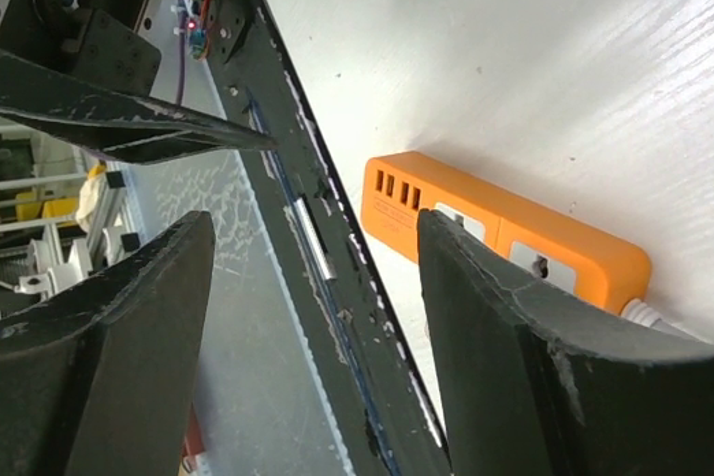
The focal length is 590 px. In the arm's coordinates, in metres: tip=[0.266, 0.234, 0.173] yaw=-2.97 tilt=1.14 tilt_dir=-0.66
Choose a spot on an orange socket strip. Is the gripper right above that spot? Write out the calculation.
Orange socket strip: pixel (588, 261)
Going straight down, the gripper lands at: (648, 159)
Gap right in the image ≈ -0.006 m
Gap up in the image ≈ -0.040 m
Image right, in the arm's axes = (cos(yaw), sin(yaw)) = (cos(-2.97), sin(-2.97)) = (-0.985, -0.171)
Image up, in the arm's axes = (-sin(yaw), cos(yaw)) = (0.171, -0.985)
Move = gap right × image right + gap up × image up = -0.006 × (-0.985, -0.171) + (-0.040) × (0.171, -0.985) = (-0.001, 0.040) m
New position = tip + move = (0.266, 0.234) + (-0.001, 0.040) = (0.265, 0.274) m
Distance to move = √((-0.001)² + 0.040²) = 0.040 m
Lined up (within 0.02 m)? 0.040 ≥ 0.02, so no
